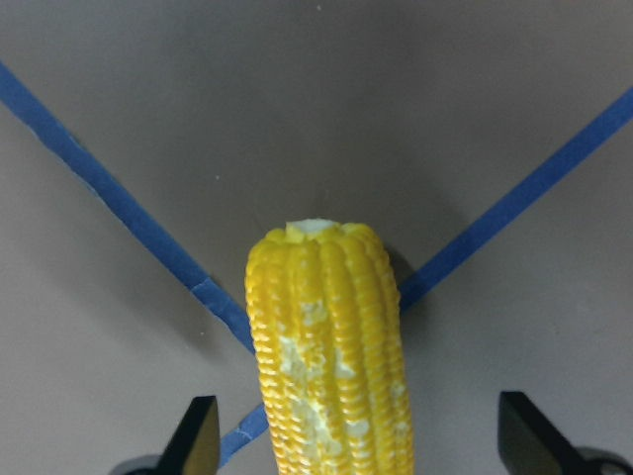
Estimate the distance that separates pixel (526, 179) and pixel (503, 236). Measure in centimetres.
Around 2.3 cm
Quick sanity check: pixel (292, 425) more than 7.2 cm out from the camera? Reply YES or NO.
YES
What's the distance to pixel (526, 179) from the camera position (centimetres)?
Around 17.6 cm
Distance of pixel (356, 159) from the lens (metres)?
Around 0.172 m
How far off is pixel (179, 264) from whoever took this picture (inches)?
Around 7.0 in
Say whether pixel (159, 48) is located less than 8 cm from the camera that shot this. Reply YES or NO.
NO
